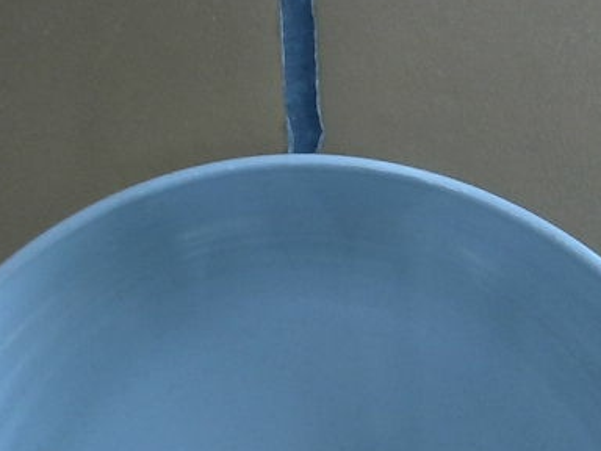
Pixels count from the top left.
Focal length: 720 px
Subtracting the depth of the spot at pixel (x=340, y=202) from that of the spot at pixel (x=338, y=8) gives 3.0 centimeters.
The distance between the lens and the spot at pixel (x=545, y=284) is 16.6 centimeters.
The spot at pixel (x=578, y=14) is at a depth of 19.6 centimeters.
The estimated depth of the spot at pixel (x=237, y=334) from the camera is 17.6 centimeters.
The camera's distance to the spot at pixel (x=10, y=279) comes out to 15.8 centimeters.
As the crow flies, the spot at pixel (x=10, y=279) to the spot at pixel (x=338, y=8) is 11.0 centimeters.
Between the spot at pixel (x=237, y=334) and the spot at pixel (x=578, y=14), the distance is 12.4 centimeters.
